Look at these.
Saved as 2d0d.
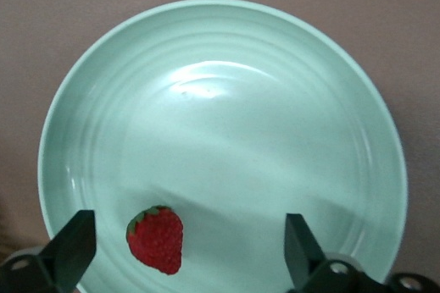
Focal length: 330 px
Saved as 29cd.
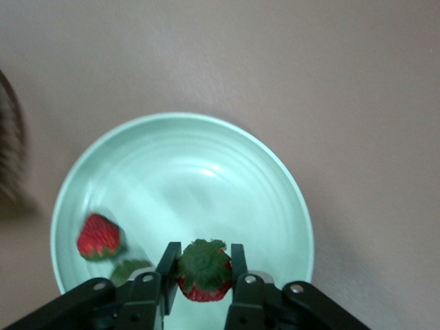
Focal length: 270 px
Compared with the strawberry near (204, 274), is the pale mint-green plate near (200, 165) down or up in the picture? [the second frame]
Up

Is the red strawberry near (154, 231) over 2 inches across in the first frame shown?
Nope

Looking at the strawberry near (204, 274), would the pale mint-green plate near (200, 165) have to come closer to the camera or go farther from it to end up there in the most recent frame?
Closer

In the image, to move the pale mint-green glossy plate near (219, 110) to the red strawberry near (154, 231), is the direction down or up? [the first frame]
Down

